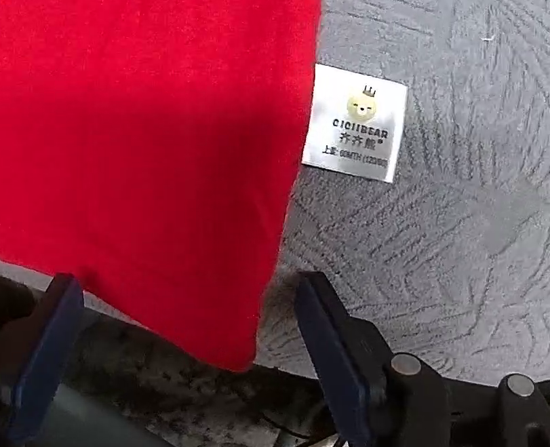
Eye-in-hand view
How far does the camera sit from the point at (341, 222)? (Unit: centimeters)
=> 11.6 cm.
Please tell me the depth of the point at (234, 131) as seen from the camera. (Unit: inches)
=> 4.3 in.
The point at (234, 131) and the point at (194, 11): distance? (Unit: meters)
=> 0.038 m.
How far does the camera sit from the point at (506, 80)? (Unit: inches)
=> 4.1 in.
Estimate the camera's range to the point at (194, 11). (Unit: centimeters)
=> 10.9 cm.
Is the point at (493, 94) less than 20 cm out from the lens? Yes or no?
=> Yes.
